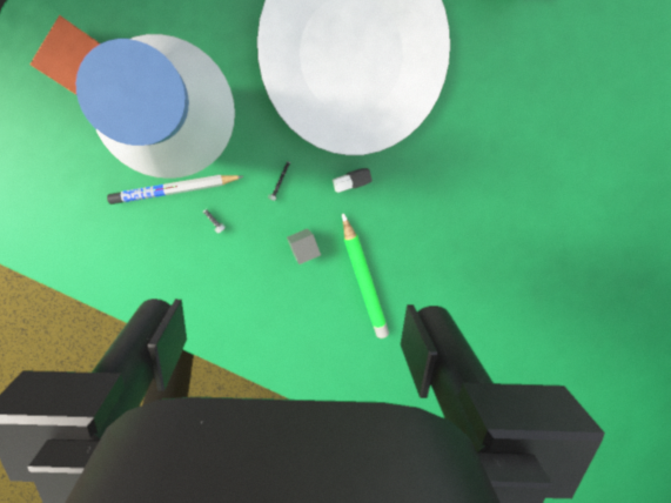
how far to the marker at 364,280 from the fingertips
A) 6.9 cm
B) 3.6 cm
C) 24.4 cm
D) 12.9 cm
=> C
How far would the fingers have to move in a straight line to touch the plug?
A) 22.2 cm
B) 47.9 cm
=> A
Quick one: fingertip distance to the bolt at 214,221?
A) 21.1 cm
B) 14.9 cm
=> A
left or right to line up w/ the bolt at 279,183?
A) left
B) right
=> A
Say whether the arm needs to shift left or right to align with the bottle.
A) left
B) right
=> A
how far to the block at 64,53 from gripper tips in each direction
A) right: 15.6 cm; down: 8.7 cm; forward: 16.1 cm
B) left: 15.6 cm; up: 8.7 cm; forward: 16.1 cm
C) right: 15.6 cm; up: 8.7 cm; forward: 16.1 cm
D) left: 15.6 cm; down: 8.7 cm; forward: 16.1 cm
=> B
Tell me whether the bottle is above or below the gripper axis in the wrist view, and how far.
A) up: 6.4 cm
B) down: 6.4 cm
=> A
